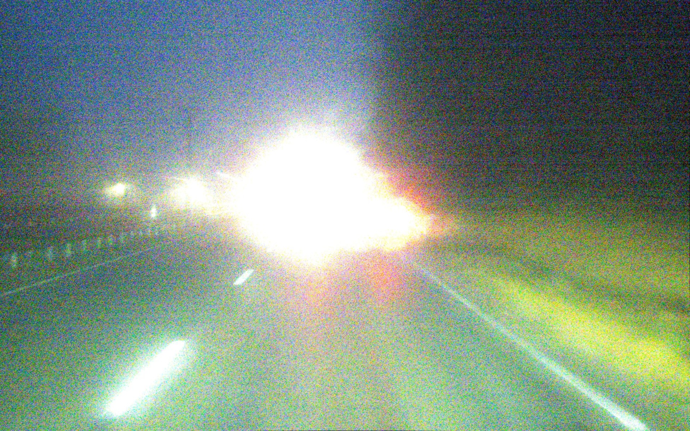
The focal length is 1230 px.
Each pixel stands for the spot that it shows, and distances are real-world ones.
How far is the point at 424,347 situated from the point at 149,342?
2835mm

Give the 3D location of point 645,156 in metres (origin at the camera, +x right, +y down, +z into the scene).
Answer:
(6.44, -1.15, 26.16)

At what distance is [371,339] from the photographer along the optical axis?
12.8 meters

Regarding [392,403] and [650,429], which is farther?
[392,403]

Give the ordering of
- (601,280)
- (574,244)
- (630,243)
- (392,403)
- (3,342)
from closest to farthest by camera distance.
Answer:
(392,403) < (3,342) < (601,280) < (630,243) < (574,244)

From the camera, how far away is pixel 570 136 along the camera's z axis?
1560 inches

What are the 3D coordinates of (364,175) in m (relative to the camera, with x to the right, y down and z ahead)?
(0.52, -0.86, 29.62)

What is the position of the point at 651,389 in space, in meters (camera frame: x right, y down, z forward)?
(2.31, 1.33, 9.21)

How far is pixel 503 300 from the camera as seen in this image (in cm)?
1736

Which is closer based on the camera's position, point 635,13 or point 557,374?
point 557,374

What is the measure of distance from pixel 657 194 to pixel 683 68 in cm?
265

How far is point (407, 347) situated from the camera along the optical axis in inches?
495

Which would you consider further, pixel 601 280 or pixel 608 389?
pixel 601 280

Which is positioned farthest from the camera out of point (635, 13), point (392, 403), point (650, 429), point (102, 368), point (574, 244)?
point (635, 13)

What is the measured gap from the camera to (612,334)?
440 inches

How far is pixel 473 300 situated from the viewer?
59.8 feet

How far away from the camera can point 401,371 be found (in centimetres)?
1058

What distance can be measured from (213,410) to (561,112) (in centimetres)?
3431

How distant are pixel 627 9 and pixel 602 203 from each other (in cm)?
485

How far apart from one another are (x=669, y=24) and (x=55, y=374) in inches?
867

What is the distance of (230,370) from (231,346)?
1.30 meters

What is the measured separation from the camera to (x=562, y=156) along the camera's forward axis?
39427 millimetres

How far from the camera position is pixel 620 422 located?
8.60m
